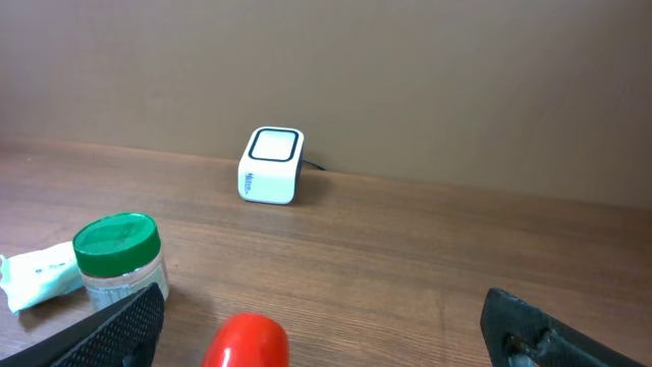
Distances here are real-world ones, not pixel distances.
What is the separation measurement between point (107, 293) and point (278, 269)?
0.168 metres

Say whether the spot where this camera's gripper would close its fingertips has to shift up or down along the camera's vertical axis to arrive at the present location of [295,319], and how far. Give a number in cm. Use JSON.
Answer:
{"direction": "down", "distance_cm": 9.7}

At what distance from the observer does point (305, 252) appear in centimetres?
41.2

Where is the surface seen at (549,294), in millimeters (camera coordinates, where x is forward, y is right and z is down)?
(368, 255, 126)

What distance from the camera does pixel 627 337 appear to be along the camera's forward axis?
12.58 inches

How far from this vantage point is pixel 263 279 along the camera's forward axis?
1.196 ft

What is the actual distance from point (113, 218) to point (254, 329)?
18.0cm

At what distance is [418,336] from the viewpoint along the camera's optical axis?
30.6 cm

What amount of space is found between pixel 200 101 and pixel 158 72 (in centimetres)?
9.4

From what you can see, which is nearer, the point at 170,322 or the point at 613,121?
the point at 170,322

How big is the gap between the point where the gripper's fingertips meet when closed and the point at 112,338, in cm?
5.2

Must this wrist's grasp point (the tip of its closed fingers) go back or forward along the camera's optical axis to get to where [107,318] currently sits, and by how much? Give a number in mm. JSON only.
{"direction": "back", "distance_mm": 23}

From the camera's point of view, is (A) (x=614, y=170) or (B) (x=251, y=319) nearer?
(B) (x=251, y=319)

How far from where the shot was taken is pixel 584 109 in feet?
1.729

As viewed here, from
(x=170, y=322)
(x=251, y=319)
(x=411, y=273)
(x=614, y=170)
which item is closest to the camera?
(x=251, y=319)

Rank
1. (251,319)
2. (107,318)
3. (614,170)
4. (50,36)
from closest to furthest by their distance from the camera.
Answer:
1. (107,318)
2. (251,319)
3. (614,170)
4. (50,36)

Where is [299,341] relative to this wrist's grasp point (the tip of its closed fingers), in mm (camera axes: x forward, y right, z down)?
(201, -21, 108)

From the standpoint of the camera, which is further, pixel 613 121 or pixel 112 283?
pixel 613 121

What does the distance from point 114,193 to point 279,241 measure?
0.979ft

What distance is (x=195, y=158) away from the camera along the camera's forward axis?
67.2cm

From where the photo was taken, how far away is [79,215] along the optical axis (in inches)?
18.22

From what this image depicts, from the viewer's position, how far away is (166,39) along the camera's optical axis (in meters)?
0.599

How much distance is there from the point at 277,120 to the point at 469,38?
352 mm

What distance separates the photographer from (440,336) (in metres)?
0.308

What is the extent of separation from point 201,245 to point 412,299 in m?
0.260

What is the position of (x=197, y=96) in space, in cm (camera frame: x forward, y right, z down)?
(63.6, -24.3, -16.6)

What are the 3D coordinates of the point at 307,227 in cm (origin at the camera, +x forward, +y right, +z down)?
(46.4, -2.2, 6.4)
